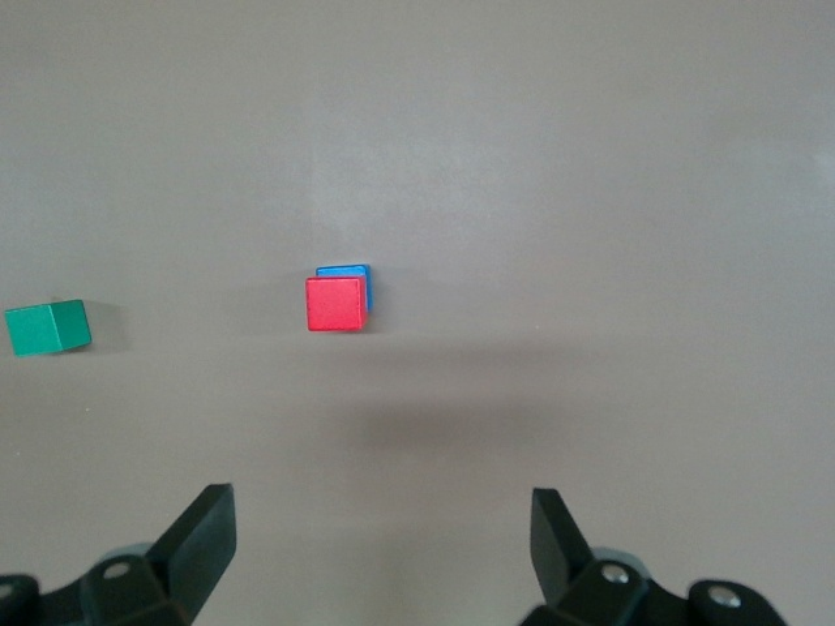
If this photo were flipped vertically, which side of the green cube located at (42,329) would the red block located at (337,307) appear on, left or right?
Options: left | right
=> right
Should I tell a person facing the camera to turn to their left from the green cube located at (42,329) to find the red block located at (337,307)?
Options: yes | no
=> yes
